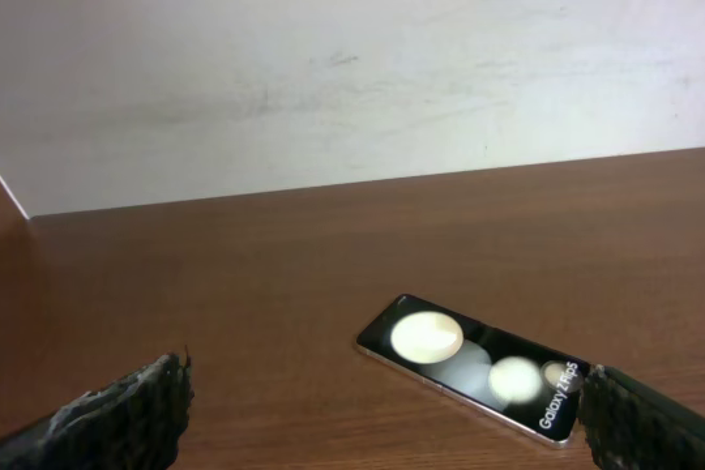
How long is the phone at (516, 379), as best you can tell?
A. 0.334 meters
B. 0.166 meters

B

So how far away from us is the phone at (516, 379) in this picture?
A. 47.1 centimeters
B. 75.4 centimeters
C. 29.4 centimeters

C

